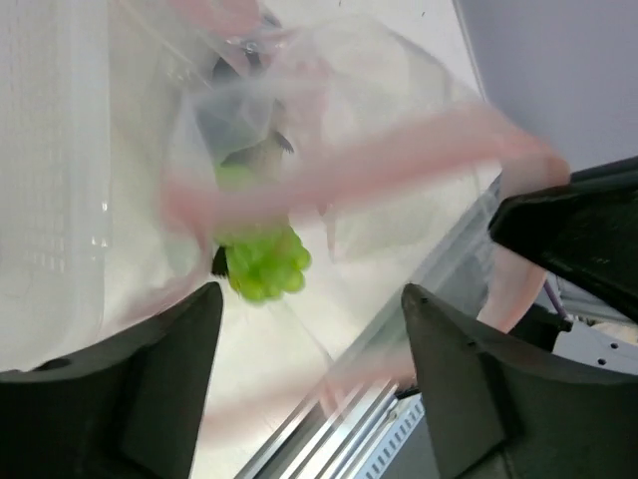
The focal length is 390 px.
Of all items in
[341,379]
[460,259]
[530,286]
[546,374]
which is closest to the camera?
[546,374]

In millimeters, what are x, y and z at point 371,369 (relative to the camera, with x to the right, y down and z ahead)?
(58, 143, 440)

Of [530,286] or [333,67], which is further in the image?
[333,67]

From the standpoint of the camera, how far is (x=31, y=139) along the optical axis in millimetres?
235

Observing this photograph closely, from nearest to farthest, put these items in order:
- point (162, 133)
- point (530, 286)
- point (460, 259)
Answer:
point (530, 286) < point (162, 133) < point (460, 259)

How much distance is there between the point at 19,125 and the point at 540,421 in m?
0.29

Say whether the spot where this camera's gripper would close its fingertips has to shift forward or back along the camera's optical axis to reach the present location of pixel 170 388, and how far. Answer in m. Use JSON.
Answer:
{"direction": "back", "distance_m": 0.053}

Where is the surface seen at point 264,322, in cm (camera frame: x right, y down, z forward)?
(-5.0, 7.1, 34.9)

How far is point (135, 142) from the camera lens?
272mm

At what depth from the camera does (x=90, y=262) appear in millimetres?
262

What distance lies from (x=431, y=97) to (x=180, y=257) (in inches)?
13.58

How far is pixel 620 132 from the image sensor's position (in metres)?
0.51

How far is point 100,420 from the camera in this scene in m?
0.07

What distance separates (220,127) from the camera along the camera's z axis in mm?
310

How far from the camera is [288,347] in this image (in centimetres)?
36.8

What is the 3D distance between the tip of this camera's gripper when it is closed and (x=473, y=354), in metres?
0.07

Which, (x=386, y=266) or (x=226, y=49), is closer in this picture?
(x=226, y=49)

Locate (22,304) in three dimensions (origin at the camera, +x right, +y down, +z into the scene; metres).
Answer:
(-0.187, 0.039, 0.241)

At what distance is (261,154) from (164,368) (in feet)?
0.88

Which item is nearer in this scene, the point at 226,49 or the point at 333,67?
the point at 226,49

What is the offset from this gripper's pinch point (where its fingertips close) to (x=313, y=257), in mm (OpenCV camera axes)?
(-5, -5, 227)

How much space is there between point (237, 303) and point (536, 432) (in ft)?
0.95

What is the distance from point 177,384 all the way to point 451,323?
7.3 centimetres

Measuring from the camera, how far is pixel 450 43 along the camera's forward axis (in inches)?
18.67

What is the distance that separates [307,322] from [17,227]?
9.48 inches

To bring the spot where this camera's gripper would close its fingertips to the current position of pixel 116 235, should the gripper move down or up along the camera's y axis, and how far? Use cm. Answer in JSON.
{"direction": "up", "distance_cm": 2.5}

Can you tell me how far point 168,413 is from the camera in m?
0.10
